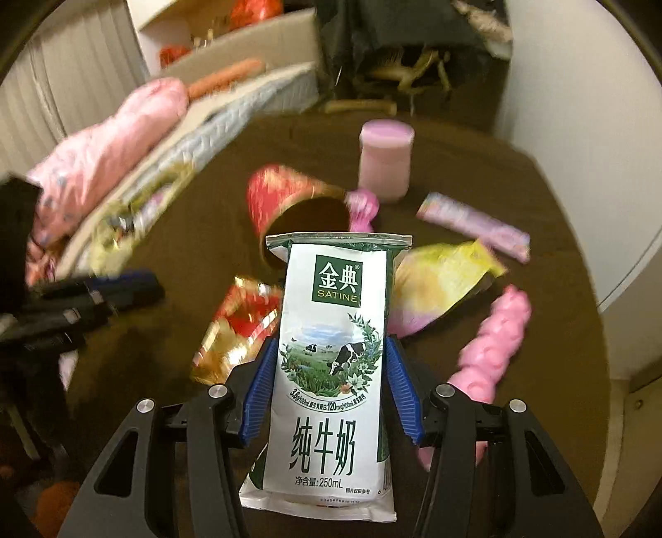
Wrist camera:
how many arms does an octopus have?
an octopus has eight arms.
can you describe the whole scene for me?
a robot gripper with black arms and blue pads is in front of a round brown table, with a white and green packet between its fingers. on the table there are a red and gold cylinder on its side, a pink container, some shiny wrappers and a bumpy pink object. behind it there's a bed with pink bedding, and another dark gripper shows at the left edge.
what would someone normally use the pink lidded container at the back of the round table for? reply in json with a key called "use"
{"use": "holding or storing small things"}
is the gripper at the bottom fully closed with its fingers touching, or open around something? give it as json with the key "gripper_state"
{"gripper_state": "open around something"}
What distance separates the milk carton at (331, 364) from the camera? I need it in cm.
10.4 cm.
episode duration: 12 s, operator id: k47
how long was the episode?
the episode lasted 12 seconds.
